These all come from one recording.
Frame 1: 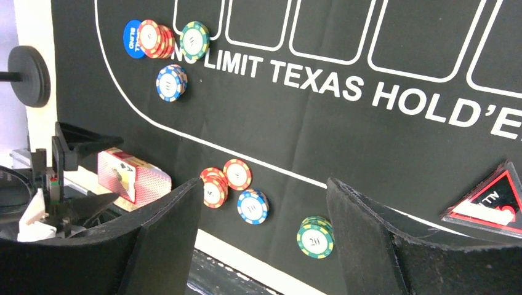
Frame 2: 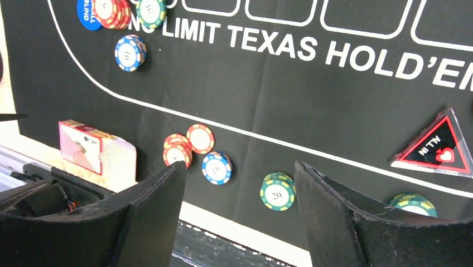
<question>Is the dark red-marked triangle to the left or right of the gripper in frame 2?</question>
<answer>right</answer>
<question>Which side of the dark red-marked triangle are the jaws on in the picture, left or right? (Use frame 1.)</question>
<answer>left</answer>
